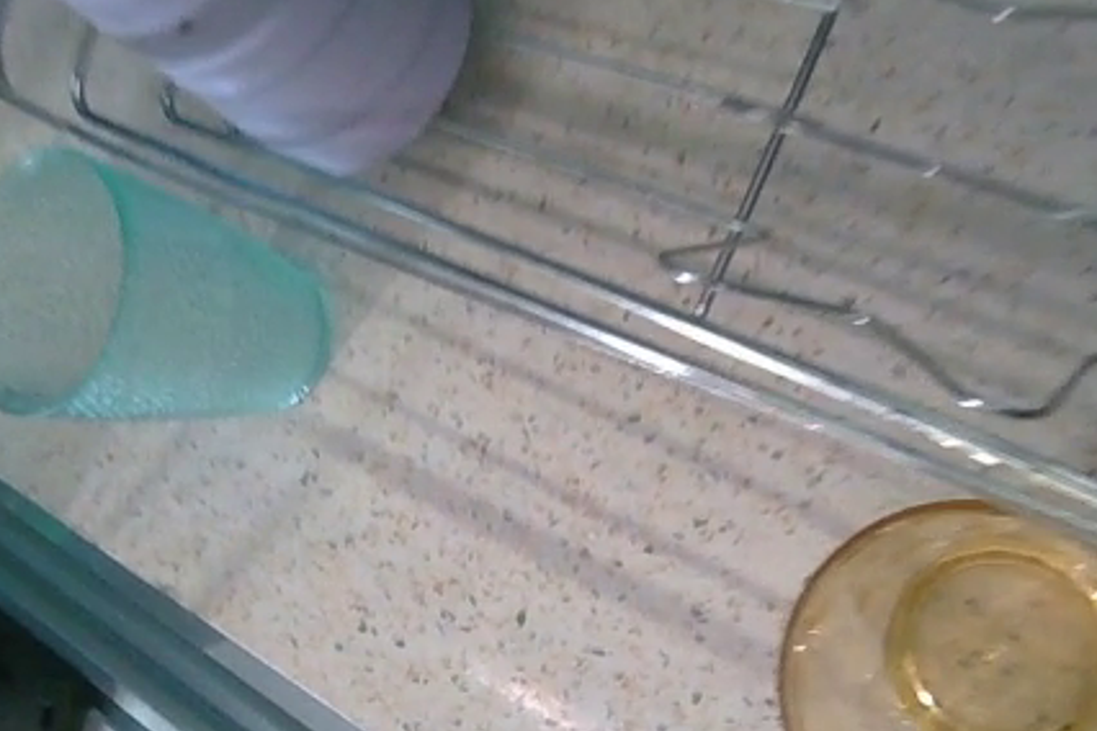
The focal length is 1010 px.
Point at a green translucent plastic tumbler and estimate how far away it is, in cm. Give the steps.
Location: (109, 302)
Edges: (140, 181), (140, 418)
Span in the image = 418 − 181 = 237 px
Real span ≈ 6.8 cm
Depth = focal length × real span / span in the image = 1010 × 6.8 / 237 = 29.0 cm
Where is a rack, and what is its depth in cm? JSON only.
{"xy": [1044, 286], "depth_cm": 25.5}
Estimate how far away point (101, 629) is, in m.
0.41
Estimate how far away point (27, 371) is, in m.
0.28
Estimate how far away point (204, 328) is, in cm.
29.1
